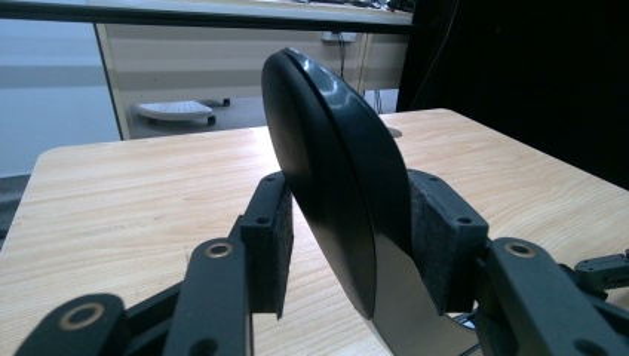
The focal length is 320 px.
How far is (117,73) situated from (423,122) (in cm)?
118.4

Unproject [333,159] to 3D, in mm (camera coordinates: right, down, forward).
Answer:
(4, -4, 76)

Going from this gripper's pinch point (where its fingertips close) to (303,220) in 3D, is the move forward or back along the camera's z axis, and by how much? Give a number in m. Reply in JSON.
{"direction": "forward", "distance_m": 0.256}

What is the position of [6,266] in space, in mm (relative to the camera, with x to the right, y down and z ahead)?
(-266, 76, 276)

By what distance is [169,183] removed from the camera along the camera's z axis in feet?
1.327

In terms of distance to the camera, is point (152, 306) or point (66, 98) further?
point (66, 98)

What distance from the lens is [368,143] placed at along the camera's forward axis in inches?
2.98

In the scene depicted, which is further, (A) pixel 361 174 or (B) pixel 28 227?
(B) pixel 28 227

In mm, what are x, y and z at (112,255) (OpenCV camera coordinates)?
(-189, 73, 298)

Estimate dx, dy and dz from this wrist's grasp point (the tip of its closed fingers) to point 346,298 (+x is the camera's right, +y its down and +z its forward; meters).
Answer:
(0.018, 0.100, 0.172)

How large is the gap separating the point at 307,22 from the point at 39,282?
1.170 m

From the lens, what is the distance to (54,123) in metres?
1.193

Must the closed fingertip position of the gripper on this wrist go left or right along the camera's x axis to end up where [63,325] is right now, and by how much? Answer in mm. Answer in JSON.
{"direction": "left", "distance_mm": 48}

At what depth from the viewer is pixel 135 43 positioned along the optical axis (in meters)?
1.223

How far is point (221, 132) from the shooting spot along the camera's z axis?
1.786 feet

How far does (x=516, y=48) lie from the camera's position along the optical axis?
129.9cm

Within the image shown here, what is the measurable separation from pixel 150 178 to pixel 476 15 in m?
1.473

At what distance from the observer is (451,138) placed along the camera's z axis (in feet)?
2.057

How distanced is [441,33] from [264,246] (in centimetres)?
155.6

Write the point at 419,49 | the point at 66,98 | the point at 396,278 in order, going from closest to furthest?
1. the point at 396,278
2. the point at 66,98
3. the point at 419,49

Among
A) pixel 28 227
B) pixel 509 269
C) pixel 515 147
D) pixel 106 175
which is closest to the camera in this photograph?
pixel 509 269

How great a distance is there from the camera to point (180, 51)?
1320 millimetres

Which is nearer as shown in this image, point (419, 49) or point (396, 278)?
point (396, 278)

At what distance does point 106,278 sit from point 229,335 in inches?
11.49

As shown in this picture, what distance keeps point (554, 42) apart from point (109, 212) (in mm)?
1485

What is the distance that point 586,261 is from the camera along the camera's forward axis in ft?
1.010

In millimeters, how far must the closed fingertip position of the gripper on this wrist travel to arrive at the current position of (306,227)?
251
